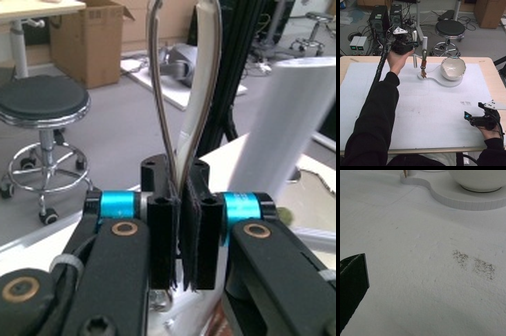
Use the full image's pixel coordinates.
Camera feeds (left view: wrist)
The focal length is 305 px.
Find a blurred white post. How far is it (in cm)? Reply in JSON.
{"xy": [294, 119], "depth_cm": 9.4}
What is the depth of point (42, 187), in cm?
115.5
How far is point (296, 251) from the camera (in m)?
0.06
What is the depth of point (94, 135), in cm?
166.2
